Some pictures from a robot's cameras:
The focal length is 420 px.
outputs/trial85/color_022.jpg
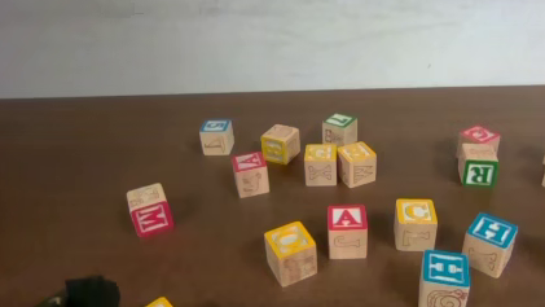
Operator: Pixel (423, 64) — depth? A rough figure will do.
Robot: 58 cm.
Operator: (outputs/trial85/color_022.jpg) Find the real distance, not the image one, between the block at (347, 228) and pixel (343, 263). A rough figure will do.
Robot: 3 cm.
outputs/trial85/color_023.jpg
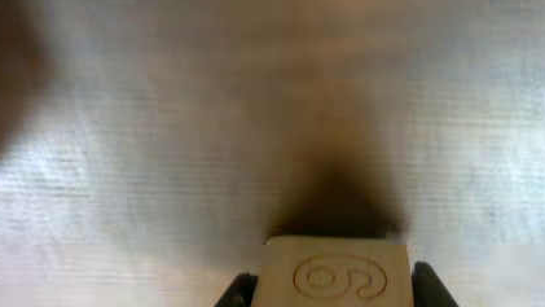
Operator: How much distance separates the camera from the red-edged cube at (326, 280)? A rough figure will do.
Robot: 8 cm.
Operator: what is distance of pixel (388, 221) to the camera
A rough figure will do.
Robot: 9 cm.
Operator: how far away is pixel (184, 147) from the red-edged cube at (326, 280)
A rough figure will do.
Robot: 4 cm.
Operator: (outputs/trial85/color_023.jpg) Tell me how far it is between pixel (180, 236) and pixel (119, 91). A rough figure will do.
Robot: 4 cm.
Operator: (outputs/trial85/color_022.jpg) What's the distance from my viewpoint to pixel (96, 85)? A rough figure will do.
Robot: 66 cm.
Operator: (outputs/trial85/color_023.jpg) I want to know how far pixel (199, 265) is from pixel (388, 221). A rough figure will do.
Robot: 5 cm.
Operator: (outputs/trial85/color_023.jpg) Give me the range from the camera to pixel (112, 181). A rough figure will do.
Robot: 9 cm.
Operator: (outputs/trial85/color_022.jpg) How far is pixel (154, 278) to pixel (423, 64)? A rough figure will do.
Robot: 45 cm.
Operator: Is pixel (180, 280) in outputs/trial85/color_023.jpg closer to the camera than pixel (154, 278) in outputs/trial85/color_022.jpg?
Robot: Yep.
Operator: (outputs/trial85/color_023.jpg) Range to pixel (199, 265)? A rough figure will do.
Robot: 11 cm.
